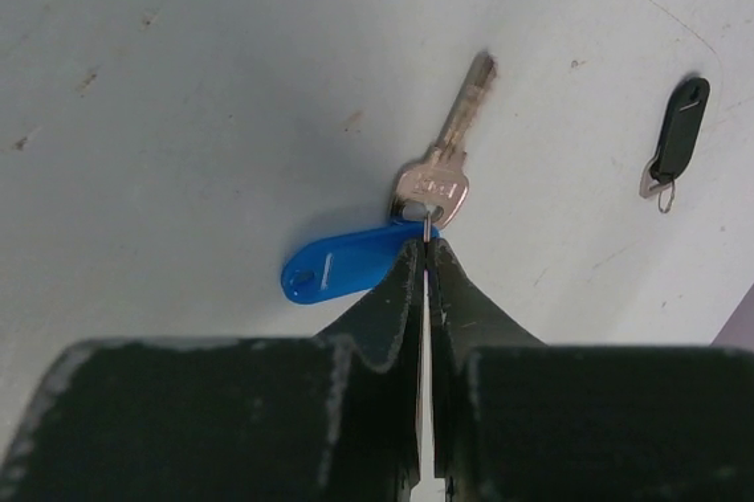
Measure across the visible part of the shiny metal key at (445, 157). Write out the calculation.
Physical span ≈ 4.9 cm
Edge pixels: (418, 213), (494, 61)
Span in pixels = √((494 - 418)² + (213 - 61)²) = 170 px
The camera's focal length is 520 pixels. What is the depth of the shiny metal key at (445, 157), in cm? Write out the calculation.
Depth = focal length × physical span / span in pixels = 520 × 4.9 / 170 = 15.0 cm
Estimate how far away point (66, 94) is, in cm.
9.3
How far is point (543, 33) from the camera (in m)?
0.156
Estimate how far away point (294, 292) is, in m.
0.140
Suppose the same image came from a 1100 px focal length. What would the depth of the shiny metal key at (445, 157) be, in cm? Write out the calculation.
Depth = focal length × physical span / span in pixels = 1100 × 4.9 / 170 = 31.7 cm
